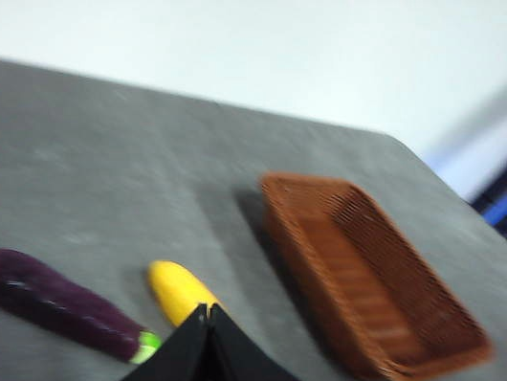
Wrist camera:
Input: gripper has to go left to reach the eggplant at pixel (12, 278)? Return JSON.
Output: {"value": true}
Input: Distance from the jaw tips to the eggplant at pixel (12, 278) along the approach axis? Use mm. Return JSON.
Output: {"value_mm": 181}
